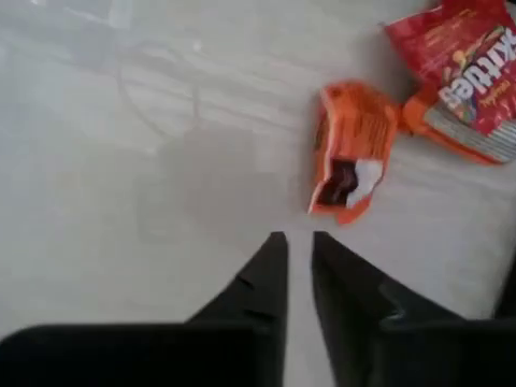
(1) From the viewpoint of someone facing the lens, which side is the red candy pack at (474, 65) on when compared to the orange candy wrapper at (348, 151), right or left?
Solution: left
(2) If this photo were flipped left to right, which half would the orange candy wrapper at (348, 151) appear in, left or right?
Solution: left
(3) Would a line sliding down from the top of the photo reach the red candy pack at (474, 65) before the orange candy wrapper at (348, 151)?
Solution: yes
